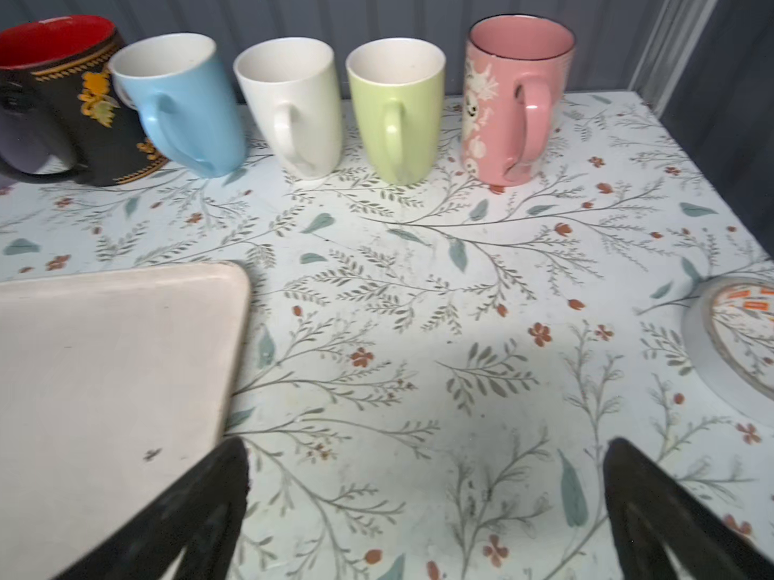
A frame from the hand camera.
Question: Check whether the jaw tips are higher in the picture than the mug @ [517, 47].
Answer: no

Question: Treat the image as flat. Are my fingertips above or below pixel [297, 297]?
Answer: below

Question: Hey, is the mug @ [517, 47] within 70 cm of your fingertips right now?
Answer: yes

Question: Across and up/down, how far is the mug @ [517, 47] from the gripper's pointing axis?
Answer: right 7.6 cm, then up 10.0 cm

